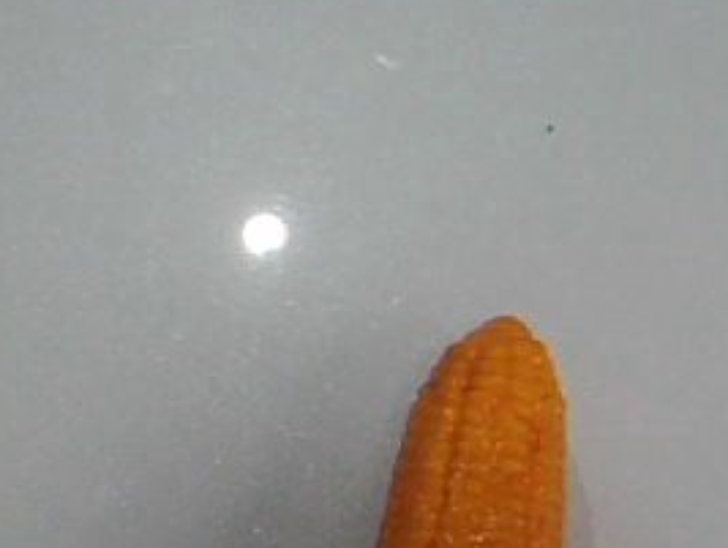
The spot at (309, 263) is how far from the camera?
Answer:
Approximately 0.368 m.
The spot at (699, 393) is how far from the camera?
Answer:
Approximately 0.341 m.
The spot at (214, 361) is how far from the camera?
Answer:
Approximately 0.356 m.
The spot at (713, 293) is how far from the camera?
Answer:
Approximately 0.354 m.
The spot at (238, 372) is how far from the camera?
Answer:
Approximately 0.354 m.
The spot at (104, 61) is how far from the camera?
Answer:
Approximately 0.407 m.
